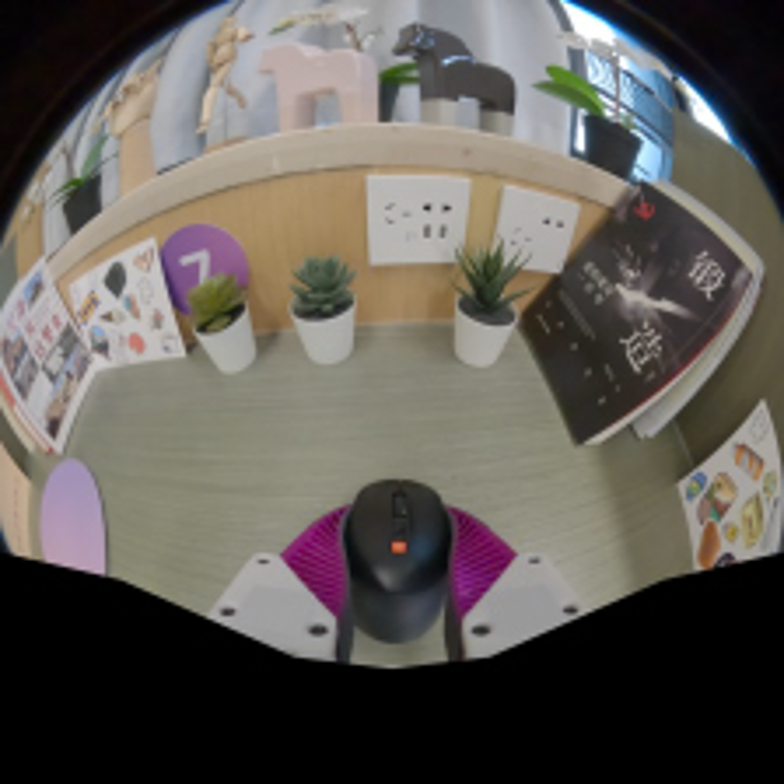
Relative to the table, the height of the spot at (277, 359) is 0.0 cm.
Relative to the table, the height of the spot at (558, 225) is 13.3 cm.
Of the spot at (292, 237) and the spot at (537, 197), the spot at (537, 197) is higher.
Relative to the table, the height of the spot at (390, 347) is 0.0 cm.
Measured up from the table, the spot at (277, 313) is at 2.5 cm.
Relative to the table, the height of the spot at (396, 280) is 5.5 cm.
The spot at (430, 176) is 16.4 cm above the table.
